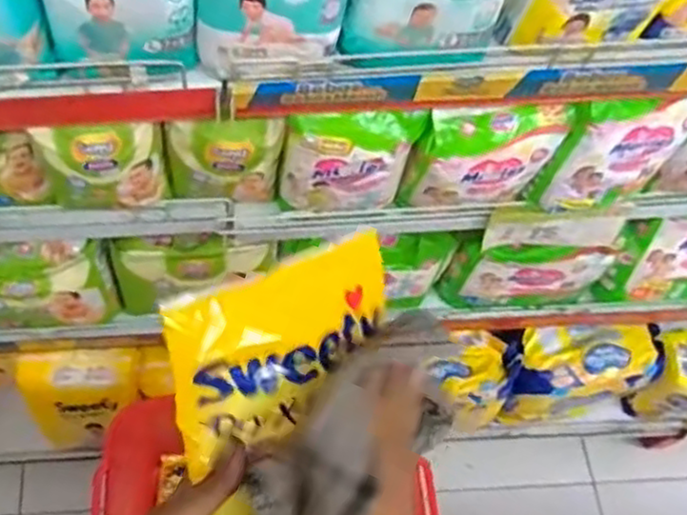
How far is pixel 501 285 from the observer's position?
113.0cm

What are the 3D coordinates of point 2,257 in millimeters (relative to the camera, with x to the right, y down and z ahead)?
(-472, -1, 931)

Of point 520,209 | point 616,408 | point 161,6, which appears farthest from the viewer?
point 616,408

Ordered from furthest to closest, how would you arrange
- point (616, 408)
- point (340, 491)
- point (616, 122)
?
point (616, 408)
point (616, 122)
point (340, 491)

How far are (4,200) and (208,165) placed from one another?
257mm

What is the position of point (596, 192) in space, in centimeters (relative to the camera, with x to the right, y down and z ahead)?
(27.7, -6.9, 87.8)

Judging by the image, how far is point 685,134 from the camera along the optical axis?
0.828m

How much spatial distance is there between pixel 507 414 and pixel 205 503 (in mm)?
1090

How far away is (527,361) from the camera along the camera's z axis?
4.179ft

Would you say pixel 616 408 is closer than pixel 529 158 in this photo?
No

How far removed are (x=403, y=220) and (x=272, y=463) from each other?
60.2 centimetres

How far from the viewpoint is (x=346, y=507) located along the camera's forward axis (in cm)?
33.0

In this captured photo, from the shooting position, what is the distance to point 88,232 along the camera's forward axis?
90.0 cm

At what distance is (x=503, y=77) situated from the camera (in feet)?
2.369

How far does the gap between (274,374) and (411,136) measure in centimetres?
47.1

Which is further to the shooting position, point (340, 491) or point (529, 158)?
point (529, 158)

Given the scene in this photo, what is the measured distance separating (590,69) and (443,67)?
0.136m

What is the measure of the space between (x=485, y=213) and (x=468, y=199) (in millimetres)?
53

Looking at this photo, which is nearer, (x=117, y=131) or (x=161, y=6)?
(x=161, y=6)

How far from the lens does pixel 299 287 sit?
0.365 meters

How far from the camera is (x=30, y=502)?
51.78 inches

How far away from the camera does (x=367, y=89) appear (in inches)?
27.81

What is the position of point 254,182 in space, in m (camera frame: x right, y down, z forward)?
(-0.108, -0.086, 0.841)
